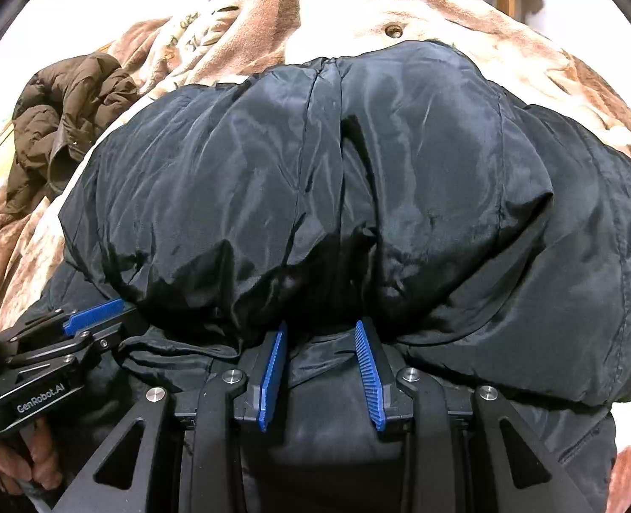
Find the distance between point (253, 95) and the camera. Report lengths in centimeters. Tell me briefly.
11.3 cm from the camera.

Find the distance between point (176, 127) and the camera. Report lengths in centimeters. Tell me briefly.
12.7 cm from the camera.

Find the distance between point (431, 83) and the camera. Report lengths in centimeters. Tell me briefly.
9.2 cm from the camera.

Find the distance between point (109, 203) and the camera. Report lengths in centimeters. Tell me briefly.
13.2 cm from the camera.

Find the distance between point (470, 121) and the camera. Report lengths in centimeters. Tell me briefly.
8.4 cm from the camera.

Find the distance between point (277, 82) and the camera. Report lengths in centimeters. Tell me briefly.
11.5 cm from the camera.

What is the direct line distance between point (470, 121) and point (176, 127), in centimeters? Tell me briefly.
It comes to 15.5 cm.

